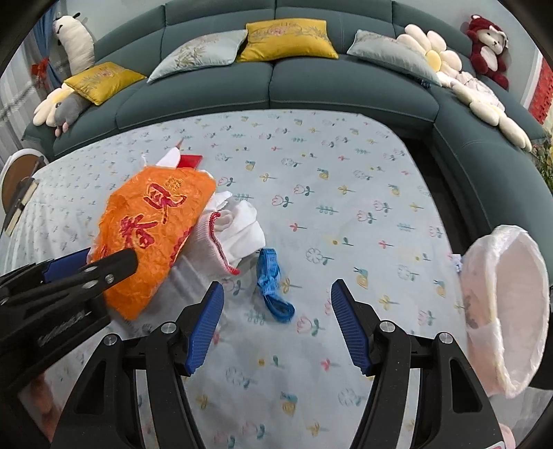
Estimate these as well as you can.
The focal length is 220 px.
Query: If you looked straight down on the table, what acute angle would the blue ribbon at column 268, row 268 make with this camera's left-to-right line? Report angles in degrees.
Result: 73
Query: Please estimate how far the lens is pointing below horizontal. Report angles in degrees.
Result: 57
